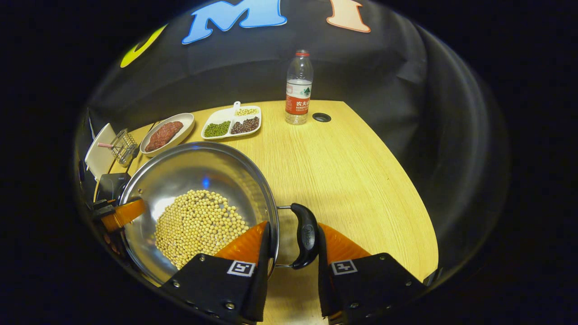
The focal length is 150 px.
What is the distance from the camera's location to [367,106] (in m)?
0.48

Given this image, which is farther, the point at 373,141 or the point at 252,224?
the point at 373,141

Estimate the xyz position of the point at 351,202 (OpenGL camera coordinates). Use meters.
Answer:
(0.098, -0.066, -0.211)

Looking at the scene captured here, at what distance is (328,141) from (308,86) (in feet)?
0.49

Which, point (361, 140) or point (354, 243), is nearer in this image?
point (354, 243)

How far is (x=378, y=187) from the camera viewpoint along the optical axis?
22.8 centimetres

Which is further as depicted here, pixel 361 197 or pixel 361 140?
pixel 361 140

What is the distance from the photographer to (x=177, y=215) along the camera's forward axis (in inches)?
6.75

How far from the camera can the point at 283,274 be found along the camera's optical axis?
0.14 m

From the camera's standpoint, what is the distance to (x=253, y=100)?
17.88 inches

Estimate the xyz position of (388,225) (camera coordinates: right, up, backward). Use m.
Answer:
(0.157, -0.108, -0.175)

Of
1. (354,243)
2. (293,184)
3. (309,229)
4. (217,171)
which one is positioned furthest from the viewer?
(293,184)

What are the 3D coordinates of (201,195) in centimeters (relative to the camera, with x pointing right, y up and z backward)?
(-14.5, -5.5, -20.1)

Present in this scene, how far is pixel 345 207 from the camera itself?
204 millimetres

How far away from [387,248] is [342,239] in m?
0.14

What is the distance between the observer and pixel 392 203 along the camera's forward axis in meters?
0.20

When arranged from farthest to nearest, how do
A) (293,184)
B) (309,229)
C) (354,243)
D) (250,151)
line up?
(250,151)
(293,184)
(309,229)
(354,243)

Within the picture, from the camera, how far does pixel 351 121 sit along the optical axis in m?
0.38

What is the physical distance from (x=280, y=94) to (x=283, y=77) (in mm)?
72

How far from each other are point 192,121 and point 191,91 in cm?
17.2

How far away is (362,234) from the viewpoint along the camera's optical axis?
171 mm

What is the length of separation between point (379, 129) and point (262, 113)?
501mm

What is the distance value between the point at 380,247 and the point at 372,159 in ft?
0.67
